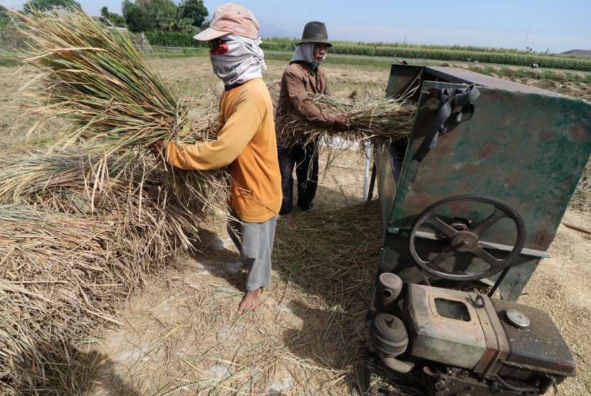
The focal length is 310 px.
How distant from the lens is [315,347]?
2.23 meters

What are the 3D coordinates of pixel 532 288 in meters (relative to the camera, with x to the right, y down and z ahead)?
(2.14, 0.82, 2.82)

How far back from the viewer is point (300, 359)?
7.02 feet

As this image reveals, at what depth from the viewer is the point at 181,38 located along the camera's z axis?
31.7 meters

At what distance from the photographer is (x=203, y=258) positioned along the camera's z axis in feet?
10.1

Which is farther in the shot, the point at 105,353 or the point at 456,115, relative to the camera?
the point at 105,353

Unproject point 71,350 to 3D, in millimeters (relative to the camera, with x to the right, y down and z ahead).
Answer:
(-1388, 946, 1938)

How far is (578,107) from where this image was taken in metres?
1.58

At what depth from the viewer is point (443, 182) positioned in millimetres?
1867

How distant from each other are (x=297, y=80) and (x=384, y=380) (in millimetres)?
2509

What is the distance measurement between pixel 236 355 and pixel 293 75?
7.90 feet

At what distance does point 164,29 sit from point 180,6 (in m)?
5.15

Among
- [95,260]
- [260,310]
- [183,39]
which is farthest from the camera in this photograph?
[183,39]

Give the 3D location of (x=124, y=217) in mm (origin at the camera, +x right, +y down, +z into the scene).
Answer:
(-1184, 136, 2172)

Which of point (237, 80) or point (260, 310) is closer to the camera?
point (237, 80)

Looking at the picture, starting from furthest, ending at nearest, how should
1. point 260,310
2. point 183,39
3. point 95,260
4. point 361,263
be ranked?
point 183,39 > point 361,263 > point 260,310 > point 95,260

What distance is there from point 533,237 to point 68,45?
288cm

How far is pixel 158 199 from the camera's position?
88.3 inches

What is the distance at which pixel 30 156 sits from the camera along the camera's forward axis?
2.73m

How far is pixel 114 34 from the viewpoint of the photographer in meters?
1.83

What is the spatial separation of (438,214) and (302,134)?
156 cm

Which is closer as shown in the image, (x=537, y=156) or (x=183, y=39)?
(x=537, y=156)

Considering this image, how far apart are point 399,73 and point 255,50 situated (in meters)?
2.21
